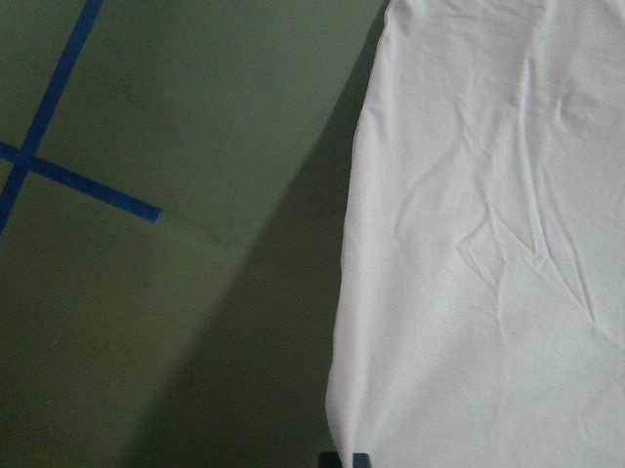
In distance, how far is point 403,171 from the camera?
0.287 meters

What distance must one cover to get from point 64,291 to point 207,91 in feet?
0.510

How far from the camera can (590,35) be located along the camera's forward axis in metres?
0.296

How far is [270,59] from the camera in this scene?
0.962ft

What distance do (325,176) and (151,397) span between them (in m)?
0.179

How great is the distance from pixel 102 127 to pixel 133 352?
0.473ft

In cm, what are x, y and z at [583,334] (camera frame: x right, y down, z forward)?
(17.1, 6.2, 28.6)

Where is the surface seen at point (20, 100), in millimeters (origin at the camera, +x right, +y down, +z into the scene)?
(-184, -85, 284)

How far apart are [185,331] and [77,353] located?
0.068 meters

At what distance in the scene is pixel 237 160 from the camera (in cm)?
29.3

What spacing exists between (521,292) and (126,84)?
11.11 inches

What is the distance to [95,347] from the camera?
0.286m

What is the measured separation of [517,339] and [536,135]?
0.130 metres

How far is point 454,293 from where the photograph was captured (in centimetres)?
27.4

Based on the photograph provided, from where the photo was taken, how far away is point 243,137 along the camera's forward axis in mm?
294

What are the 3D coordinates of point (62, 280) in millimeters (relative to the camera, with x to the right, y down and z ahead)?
(-157, 27, 285)

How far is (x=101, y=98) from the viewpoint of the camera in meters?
0.288

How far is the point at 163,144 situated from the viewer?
290mm
